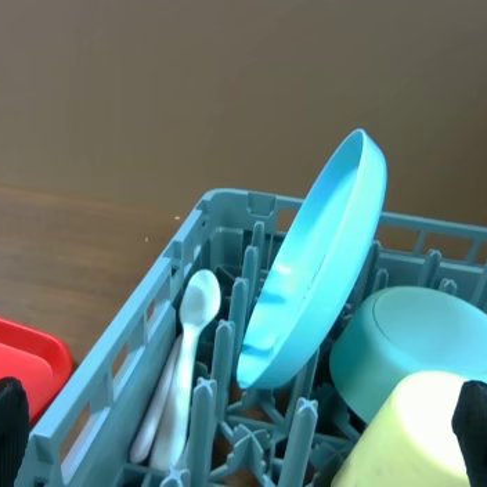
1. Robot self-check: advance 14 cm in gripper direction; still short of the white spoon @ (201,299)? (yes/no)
yes
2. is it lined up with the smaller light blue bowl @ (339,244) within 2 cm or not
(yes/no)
no
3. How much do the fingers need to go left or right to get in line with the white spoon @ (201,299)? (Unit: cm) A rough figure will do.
left by 3 cm
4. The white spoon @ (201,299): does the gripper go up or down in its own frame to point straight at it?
down
